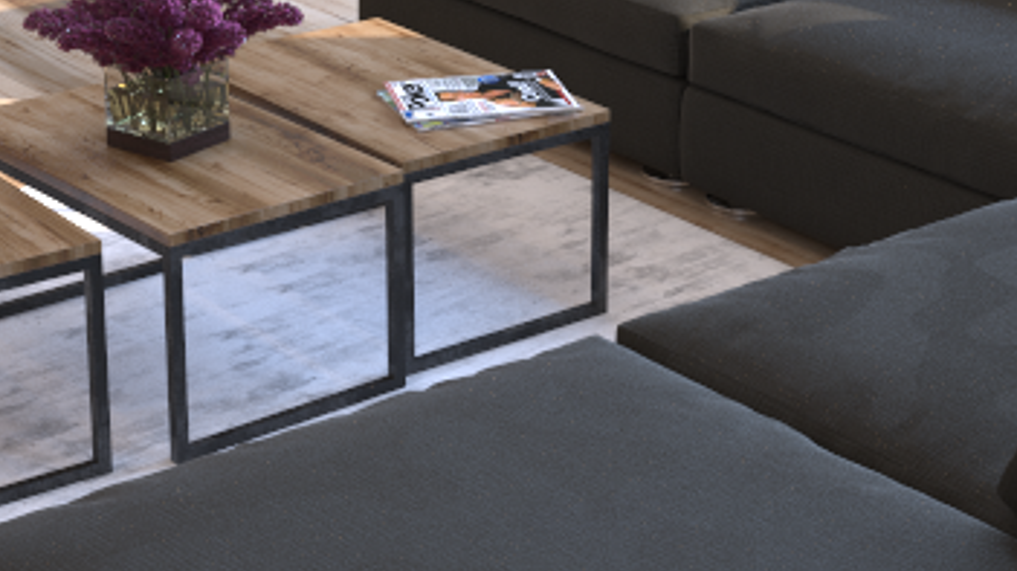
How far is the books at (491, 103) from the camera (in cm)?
411.2
